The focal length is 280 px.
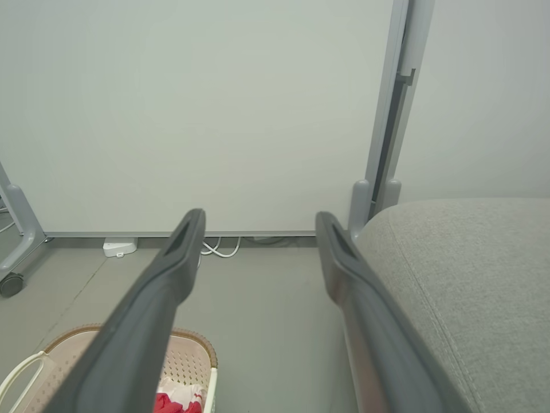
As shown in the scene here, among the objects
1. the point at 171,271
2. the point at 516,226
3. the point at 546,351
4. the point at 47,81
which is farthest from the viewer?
the point at 47,81

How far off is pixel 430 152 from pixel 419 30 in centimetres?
26.9

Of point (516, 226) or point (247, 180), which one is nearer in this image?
point (516, 226)

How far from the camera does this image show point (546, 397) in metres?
0.190

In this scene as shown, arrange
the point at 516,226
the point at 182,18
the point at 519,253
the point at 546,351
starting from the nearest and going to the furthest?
the point at 546,351 → the point at 519,253 → the point at 516,226 → the point at 182,18

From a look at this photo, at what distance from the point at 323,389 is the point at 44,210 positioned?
2.806 ft

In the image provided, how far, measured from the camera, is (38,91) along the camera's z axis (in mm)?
589

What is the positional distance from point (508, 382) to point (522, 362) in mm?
22

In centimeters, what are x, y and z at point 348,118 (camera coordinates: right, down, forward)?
(16.4, -19.9, 63.5)

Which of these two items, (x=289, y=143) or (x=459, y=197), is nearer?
(x=289, y=143)

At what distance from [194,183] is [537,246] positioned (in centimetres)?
65.4

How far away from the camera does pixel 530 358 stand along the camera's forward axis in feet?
0.697

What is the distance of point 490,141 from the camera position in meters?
0.659

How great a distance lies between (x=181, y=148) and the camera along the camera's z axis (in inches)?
26.21

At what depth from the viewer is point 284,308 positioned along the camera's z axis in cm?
67.6

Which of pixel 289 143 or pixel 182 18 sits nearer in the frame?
pixel 182 18

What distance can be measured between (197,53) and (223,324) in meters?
0.592

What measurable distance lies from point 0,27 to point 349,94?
0.748m

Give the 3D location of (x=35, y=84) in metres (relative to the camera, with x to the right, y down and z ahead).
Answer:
(-0.536, -0.274, 0.580)

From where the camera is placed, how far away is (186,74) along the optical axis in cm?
58.0

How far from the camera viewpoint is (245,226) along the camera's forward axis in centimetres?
79.1

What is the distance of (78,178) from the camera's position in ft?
2.318

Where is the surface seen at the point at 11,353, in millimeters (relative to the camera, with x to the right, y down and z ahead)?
(-575, 322, 559)
